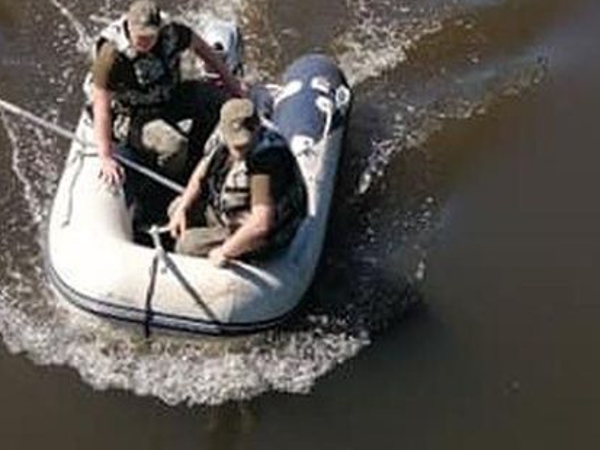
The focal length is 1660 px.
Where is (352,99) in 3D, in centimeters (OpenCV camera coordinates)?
(32, -78, 1032)

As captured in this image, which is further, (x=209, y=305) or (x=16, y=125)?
(x=16, y=125)

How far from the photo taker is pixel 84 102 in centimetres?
1027

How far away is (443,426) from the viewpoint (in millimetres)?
8275

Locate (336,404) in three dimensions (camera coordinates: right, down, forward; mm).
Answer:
(183, 905, 8387)

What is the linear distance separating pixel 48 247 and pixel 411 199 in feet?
7.16

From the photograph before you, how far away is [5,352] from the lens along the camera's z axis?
8579 mm

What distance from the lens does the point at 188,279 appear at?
8.52m

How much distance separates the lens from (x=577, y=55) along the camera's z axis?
10820 millimetres

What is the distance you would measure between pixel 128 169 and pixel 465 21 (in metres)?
3.01

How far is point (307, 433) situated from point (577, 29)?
4.09m

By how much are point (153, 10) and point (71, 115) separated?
179cm

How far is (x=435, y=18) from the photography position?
36.3ft

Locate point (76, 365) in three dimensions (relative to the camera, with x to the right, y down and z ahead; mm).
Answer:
(-1148, 719, 8513)

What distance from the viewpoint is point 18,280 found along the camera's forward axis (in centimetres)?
902

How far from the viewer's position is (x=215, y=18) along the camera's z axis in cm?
1097

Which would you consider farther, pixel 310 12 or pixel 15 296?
pixel 310 12

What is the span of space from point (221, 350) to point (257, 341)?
194mm

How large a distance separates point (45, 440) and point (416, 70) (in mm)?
3859

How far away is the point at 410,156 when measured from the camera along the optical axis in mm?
10020
